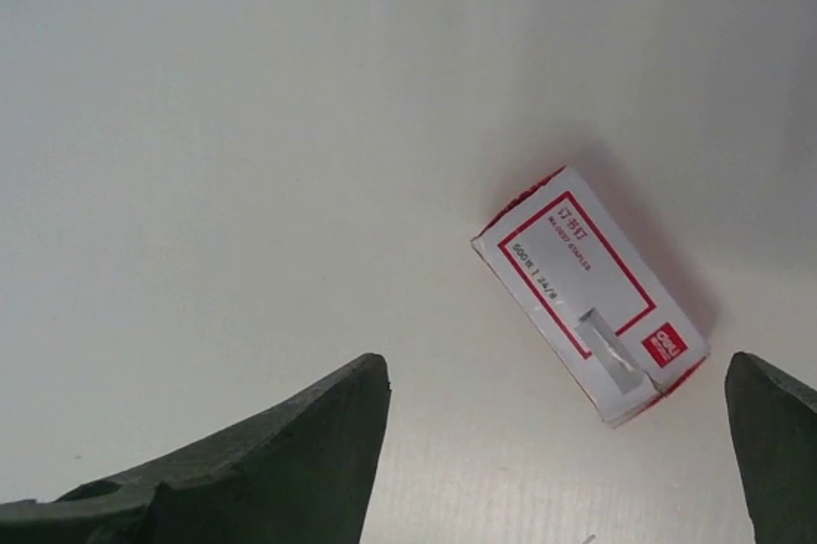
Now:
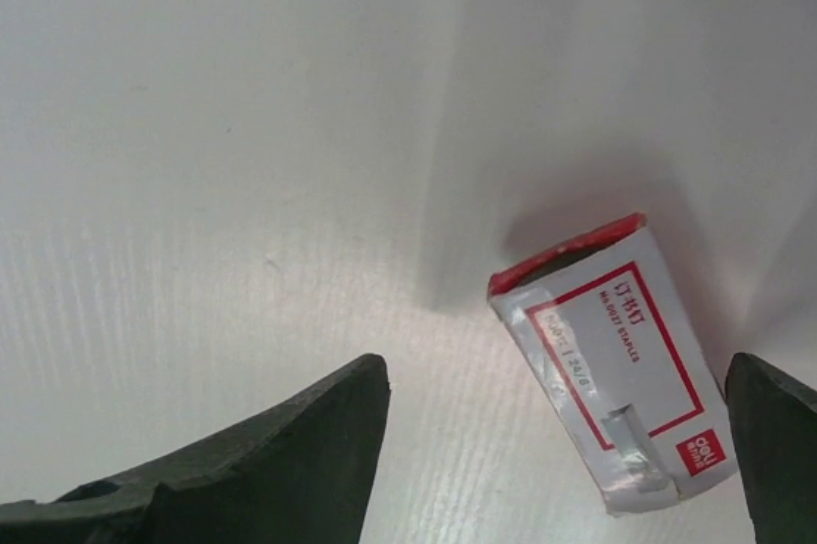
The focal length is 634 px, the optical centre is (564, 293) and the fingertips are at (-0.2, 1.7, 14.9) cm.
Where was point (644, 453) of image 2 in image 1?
[617, 353]
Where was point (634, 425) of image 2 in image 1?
[601, 327]
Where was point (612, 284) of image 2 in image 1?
[555, 210]
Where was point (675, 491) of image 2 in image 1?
[651, 384]
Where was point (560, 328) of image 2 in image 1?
[525, 253]
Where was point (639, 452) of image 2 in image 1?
[613, 352]
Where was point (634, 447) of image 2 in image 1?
[607, 349]
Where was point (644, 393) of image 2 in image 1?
[602, 296]
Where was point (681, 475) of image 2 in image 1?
[652, 369]
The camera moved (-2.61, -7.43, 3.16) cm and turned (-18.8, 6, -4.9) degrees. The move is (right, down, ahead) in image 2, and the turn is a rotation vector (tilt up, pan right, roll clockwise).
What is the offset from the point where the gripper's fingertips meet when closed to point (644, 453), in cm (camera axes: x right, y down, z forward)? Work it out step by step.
Match in image 1: (617, 353)
Lens distortion: small
With the camera's turn undone = (617, 353) rotated by (18.8, -6, 4.9) degrees = (554, 144)
Shift in y = 144 - 453 = -309 px
Pixels from centre = 144 - 293 = -149 px
Depth = (focal length × move down - pixels from centre × move ahead) / shift = (634 × (-7.43) - (-149) × 3.16) / (-309) = (-4710.62 - (-470.84)) / (-309) = -4239.78 / (-309) = 13.7 cm
Right of the camera = (x - centre x) × depth / focal length = (644 - 564) × 13.7 / 634 = 1.7 cm
Down from the camera = (y - centre y) × depth / focal length = (453 - 293) × 13.7 / 634 = 3.5 cm
From the fingertips = (right, down, depth) - fingertips = (1.7, 3.5, 13.7) - (-0.2, 1.7, 14.9) = (1.9, 1.8, -1.2) cm
Between the fingers? yes
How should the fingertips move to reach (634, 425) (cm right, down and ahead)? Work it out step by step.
Match in image 1: (601, 327)
Lens distortion: small
With the camera's turn undone = (601, 327) rotated by (18.8, -6, 4.9) degrees = (540, 115)
Shift in y = 115 - 425 = -310 px
Pixels from centre = 115 - 293 = -178 px
Depth = (focal length × move down - pixels from centre × move ahead) / shift = (634 × (-7.43) - (-178) × 3.16) / (-310) = (-4710.62 - (-562.48)) / (-310) = -4148.14 / (-310) = 13.4 cm
Right of the camera = (x - centre x) × depth / focal length = (634 - 564) × 13.4 / 634 = 1.5 cm
Down from the camera = (y - centre y) × depth / focal length = (425 - 293) × 13.4 / 634 = 2.8 cm
From the fingertips = (right, down, depth) - fingertips = (1.5, 2.8, 13.4) - (-0.2, 1.7, 14.9) = (1.7, 1.1, -1.5) cm
Between the fingers? yes
